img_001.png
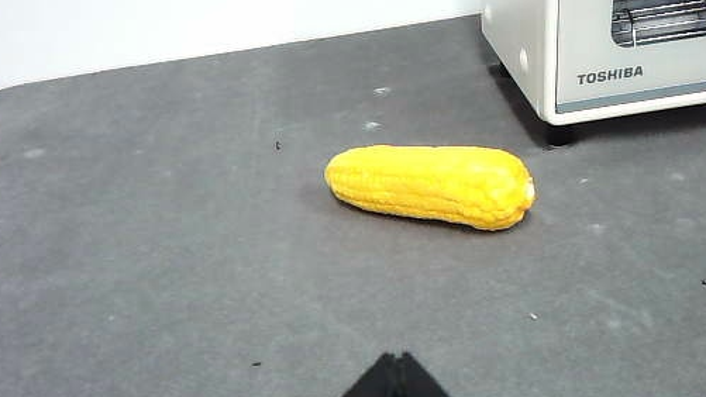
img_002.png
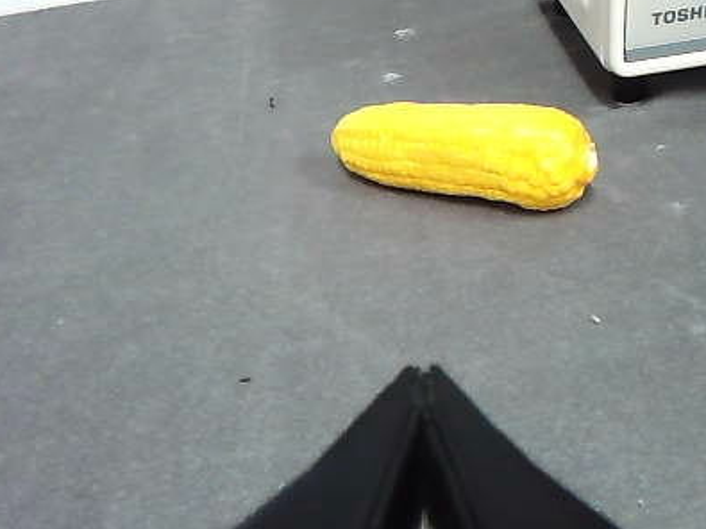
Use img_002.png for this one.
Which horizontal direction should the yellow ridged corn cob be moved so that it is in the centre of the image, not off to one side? Left
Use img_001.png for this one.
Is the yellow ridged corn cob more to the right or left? Right
